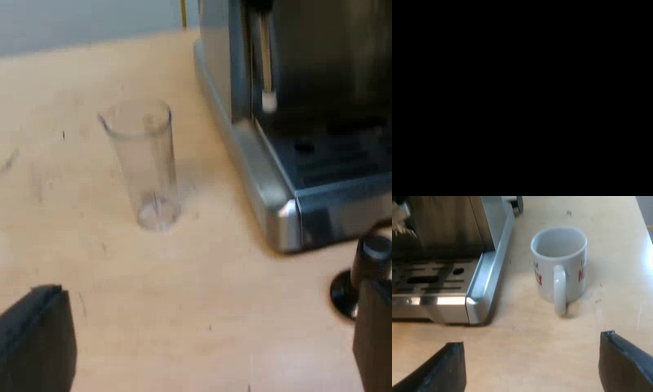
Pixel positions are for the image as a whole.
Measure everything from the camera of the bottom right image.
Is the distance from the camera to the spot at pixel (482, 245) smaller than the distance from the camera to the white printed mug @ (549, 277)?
nope
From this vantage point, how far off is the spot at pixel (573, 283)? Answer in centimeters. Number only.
37.0
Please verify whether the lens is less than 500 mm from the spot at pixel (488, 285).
yep
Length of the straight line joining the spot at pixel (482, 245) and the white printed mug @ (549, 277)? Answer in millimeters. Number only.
147
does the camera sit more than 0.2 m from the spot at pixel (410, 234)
yep
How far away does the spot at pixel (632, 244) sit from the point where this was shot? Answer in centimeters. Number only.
48.3
